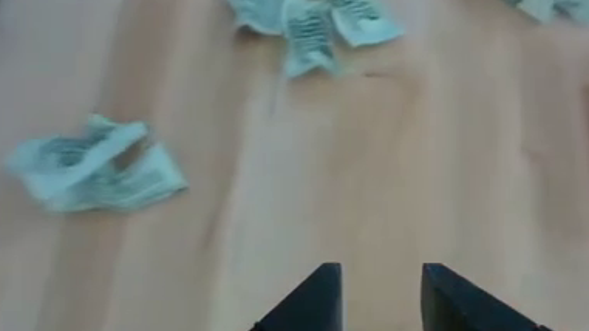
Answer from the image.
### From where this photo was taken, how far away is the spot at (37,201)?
I'd estimate 0.23 meters.

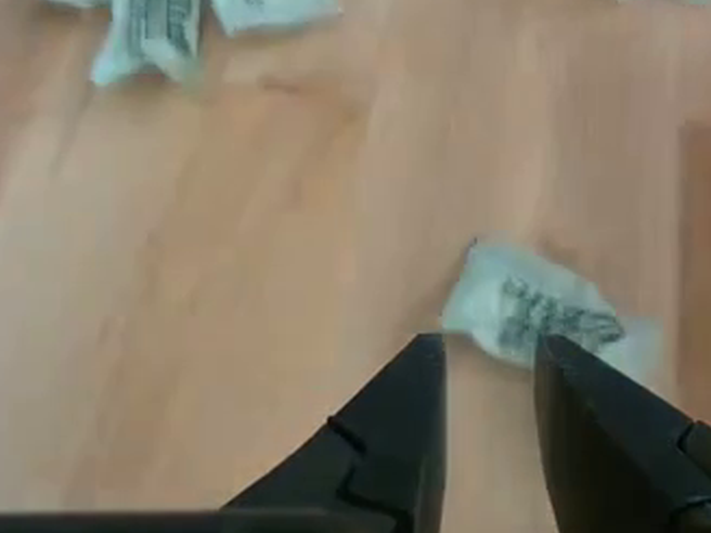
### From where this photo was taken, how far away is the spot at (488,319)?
I'd estimate 0.17 meters.

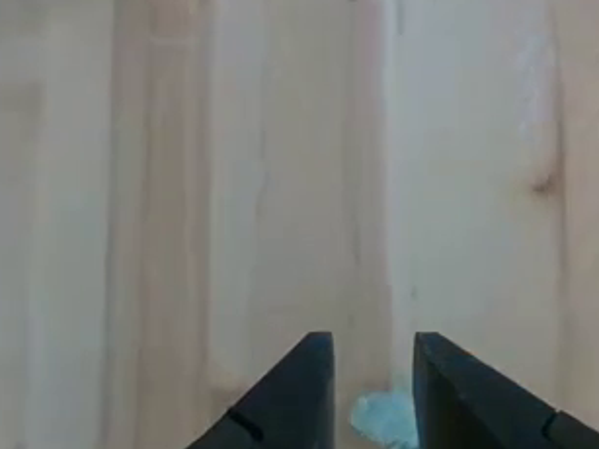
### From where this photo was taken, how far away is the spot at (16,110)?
I'd estimate 0.16 meters.

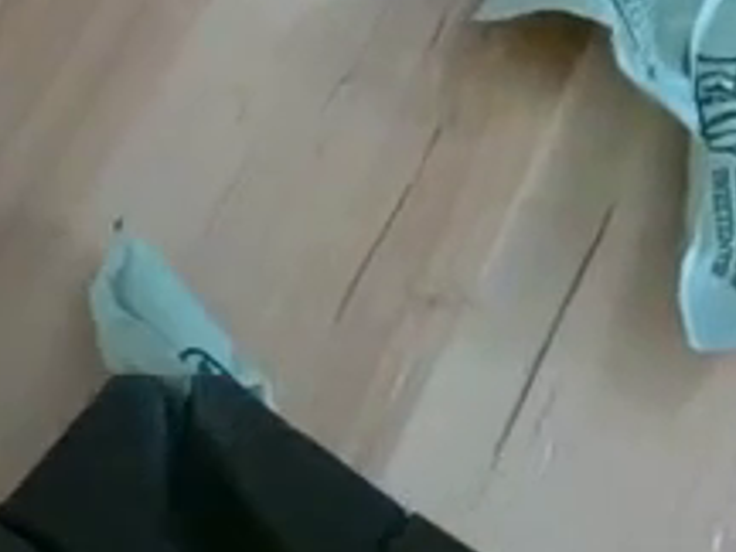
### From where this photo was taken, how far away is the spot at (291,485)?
I'd estimate 0.08 meters.

